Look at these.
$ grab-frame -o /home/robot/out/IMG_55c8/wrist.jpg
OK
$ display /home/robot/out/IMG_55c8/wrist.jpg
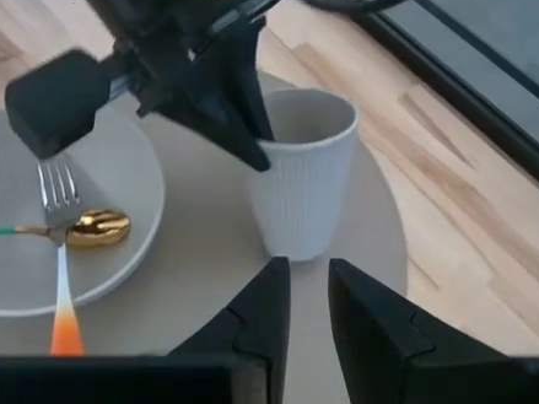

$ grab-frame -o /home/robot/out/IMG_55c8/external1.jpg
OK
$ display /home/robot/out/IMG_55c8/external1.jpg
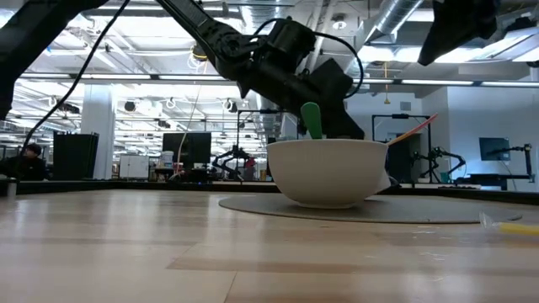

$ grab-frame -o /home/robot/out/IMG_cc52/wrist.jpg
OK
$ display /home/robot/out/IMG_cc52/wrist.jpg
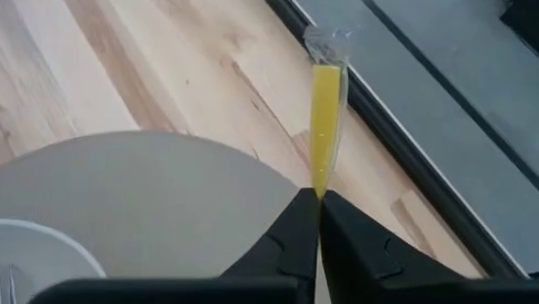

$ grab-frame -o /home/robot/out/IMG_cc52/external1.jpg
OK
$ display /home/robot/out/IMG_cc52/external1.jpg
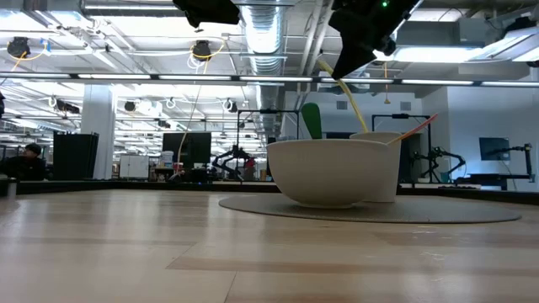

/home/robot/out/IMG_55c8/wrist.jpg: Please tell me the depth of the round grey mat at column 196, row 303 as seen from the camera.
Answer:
That's 294 millimetres.
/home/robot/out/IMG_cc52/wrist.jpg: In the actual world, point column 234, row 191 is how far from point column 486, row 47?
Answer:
Approximately 2388 millimetres.
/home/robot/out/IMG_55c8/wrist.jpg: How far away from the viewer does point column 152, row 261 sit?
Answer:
It's 303 millimetres away.
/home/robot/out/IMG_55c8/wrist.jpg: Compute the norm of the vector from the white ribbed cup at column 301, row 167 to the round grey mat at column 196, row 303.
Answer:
It's about 134 millimetres.
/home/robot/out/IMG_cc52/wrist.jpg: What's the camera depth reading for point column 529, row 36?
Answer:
Roughly 2275 millimetres from the viewpoint.
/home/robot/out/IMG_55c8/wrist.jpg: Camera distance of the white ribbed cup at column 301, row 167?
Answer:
The depth is 234 millimetres.
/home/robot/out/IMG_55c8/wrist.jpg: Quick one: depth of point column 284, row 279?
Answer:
Looks like 90 millimetres.
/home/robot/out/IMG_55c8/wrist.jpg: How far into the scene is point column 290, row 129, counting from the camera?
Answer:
It's 272 millimetres away.
